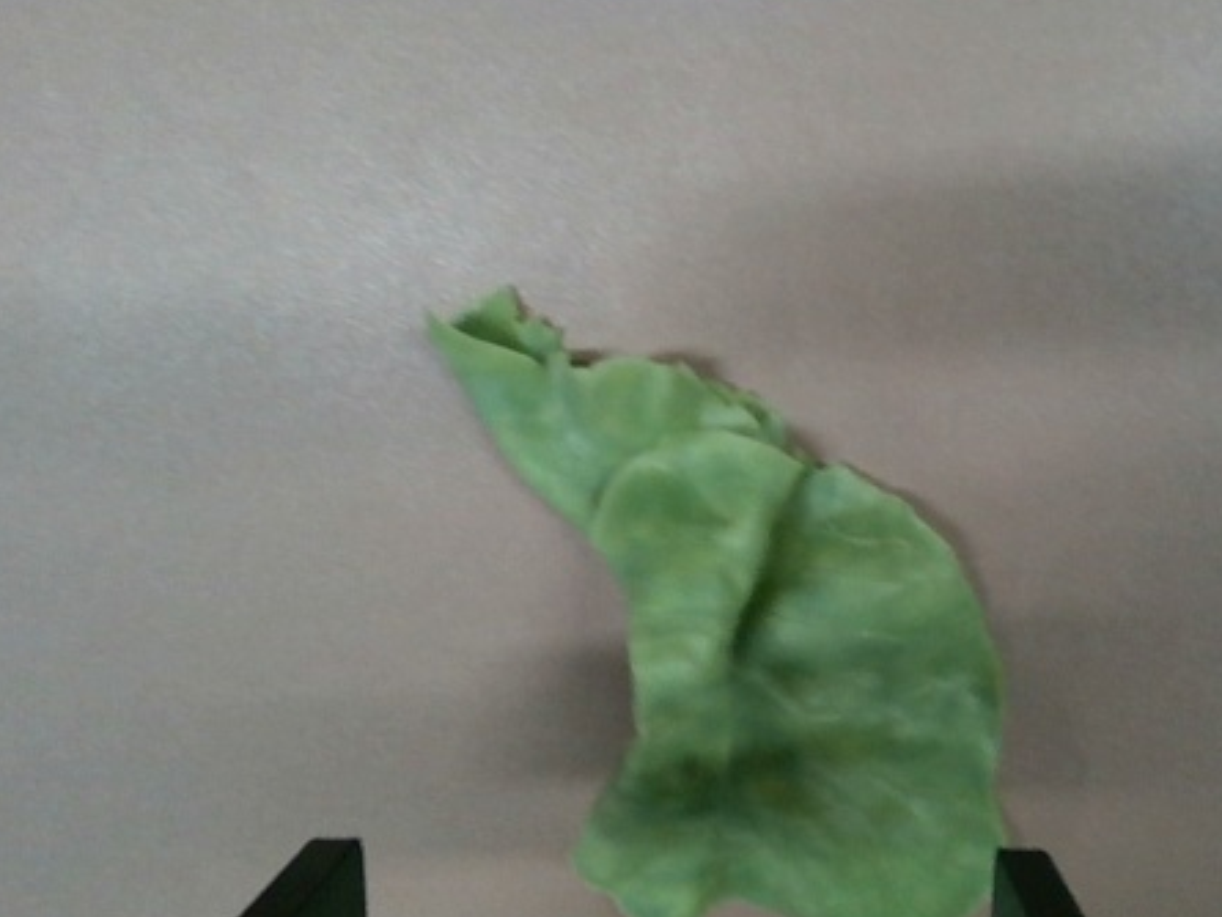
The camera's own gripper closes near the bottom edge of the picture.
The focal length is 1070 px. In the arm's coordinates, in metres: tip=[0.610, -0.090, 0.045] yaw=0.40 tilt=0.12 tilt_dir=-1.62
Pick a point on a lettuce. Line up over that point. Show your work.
Lettuce: at (781, 682)
Where the gripper would land: (698, 811)
Offset right in the picture ≈ 0.014 m
Offset up in the picture ≈ 0.021 m
Picture right, in the arm's axes = (cos(yaw), sin(yaw)) = (cos(0.40), sin(0.40)) = (0.921, 0.389)
Picture up, in the arm's axes = (-sin(yaw), cos(yaw)) = (-0.389, 0.921)
Move = offset right * picture right + offset up * picture up = 0.014 * (0.921, 0.389) + 0.021 * (-0.389, 0.921) = (0.005, 0.025) m
Goal = tip + move = (0.610, -0.090) + (0.005, 0.025) = (0.615, -0.065) m
Distance to move = sqrt(0.005^2 + 0.025^2) = 0.025 m
Lined up before moving (within 0.02 m)? 0.025 >= 0.02, so no
